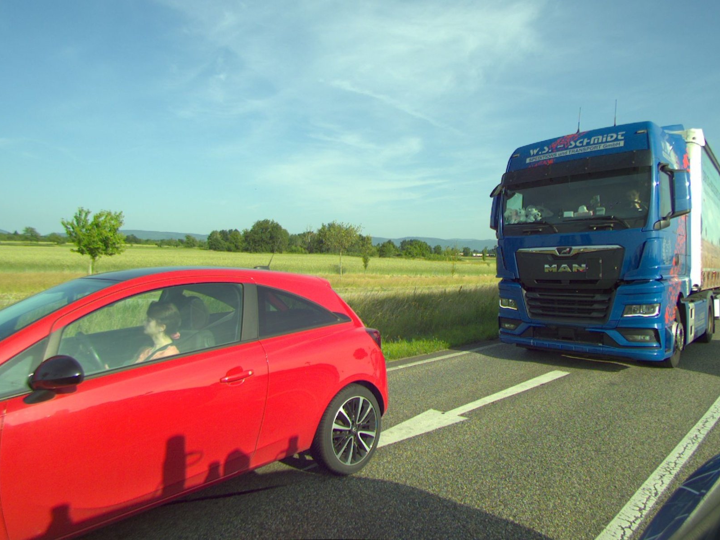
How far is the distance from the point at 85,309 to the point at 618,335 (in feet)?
22.5

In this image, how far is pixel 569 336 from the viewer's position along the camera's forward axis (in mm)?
7363

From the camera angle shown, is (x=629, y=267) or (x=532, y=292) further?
(x=532, y=292)

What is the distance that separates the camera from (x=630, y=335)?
6.58 m

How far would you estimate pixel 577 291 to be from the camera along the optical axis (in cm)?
705

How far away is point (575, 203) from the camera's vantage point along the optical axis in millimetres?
8350

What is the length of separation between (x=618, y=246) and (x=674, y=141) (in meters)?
2.30

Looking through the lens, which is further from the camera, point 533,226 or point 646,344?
point 533,226

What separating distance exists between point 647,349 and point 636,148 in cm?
279

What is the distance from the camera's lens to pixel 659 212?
6.46 meters

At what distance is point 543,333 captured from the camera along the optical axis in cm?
749

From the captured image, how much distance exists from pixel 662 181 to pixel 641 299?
5.41ft

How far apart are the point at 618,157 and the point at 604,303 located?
2.11 m

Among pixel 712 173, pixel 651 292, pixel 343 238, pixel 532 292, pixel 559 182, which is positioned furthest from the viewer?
pixel 343 238

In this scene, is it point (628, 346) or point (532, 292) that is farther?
point (532, 292)

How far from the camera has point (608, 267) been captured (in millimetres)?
6725

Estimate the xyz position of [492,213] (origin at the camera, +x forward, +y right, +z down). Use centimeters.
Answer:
(824, 239, -98)

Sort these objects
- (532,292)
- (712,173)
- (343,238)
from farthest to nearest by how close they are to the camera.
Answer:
1. (343,238)
2. (712,173)
3. (532,292)

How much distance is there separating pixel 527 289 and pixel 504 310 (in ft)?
1.93

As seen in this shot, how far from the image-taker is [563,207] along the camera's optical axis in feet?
28.4

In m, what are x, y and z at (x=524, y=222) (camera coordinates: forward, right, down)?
(7.63, 2.73, -0.77)

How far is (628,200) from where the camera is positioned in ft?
24.4

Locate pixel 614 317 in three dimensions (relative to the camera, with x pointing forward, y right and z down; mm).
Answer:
(6699, 3680, 653)
